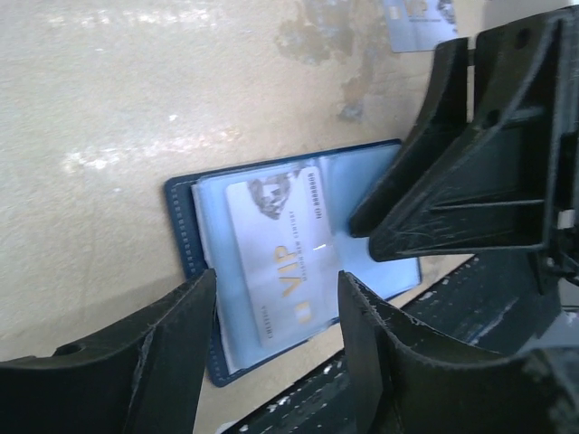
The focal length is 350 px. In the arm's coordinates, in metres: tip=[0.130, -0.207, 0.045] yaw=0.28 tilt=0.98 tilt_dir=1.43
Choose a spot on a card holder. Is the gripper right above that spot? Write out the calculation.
Card holder: pixel (346, 172)
Where the gripper would land: (244, 269)
Offset right in the image ~ 0.064 m
Offset up in the image ~ 0.053 m
Image right, in the arm's axes = (cos(yaw), sin(yaw)) = (cos(0.28), sin(0.28)) = (0.961, 0.276)
Image up, in the arm's axes = (-sin(yaw), cos(yaw)) = (-0.276, 0.961)
Move = offset right * image right + offset up * image up = 0.064 * (0.961, 0.276) + 0.053 * (-0.276, 0.961) = (0.047, 0.069) m
Target = tip + move = (0.130, -0.207) + (0.047, 0.069) = (0.177, -0.138) m
Length of the move = sqrt(0.047**2 + 0.069**2) = 0.083 m
Lined up (within 0.02 m)? 0.083 >= 0.02, so no
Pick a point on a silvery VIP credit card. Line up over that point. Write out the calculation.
Silvery VIP credit card: pixel (290, 262)
Where the gripper would land: (244, 269)
Offset right in the image ~ 0.027 m
Offset up in the image ~ 0.002 m
Image right, in the arm's axes = (cos(yaw), sin(yaw)) = (cos(0.28), sin(0.28)) = (0.961, 0.276)
Image up, in the arm's axes = (-sin(yaw), cos(yaw)) = (-0.276, 0.961)
Move = offset right * image right + offset up * image up = 0.027 * (0.961, 0.276) + 0.002 * (-0.276, 0.961) = (0.025, 0.009) m
Target = tip + move = (0.130, -0.207) + (0.025, 0.009) = (0.155, -0.198) m
Length of the move = sqrt(0.025**2 + 0.009**2) = 0.027 m
Lined up to begin with (within 0.02 m)? 0.027 >= 0.02, so no
